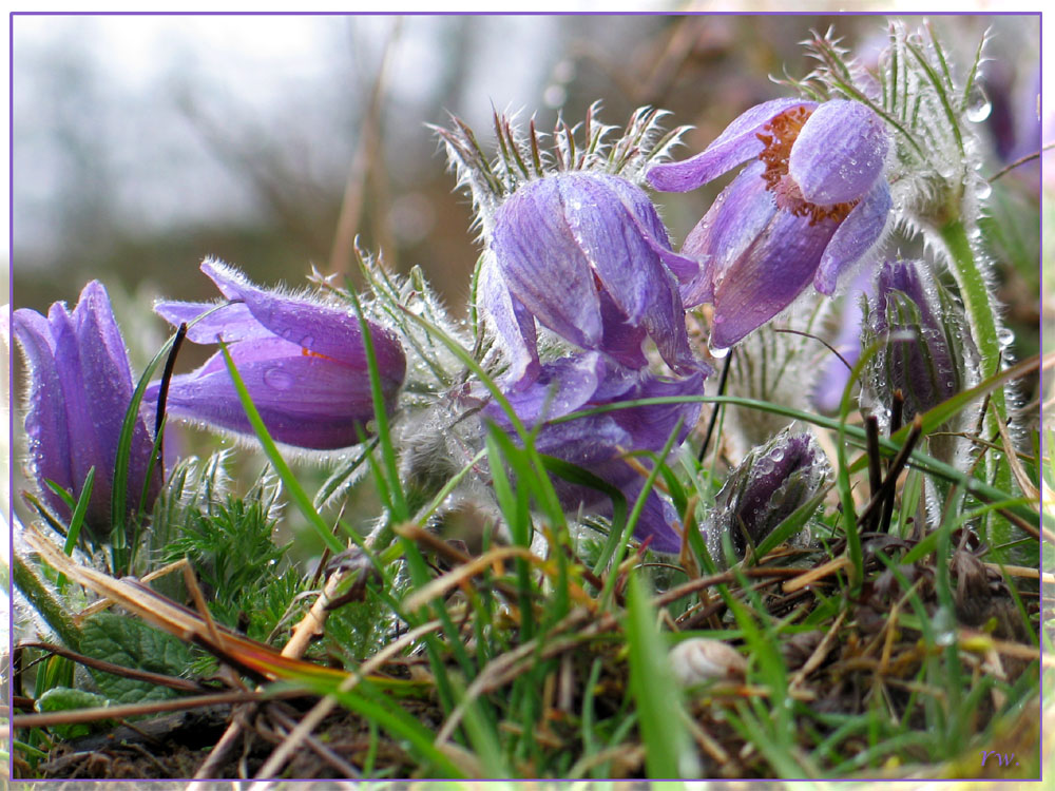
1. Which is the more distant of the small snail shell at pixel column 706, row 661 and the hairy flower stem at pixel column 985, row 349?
The hairy flower stem.
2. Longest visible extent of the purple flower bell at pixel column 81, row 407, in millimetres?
About 40 millimetres.
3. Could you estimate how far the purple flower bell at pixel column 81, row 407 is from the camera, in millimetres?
About 234 millimetres.
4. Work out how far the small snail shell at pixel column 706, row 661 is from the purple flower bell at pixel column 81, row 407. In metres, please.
About 0.116 metres.
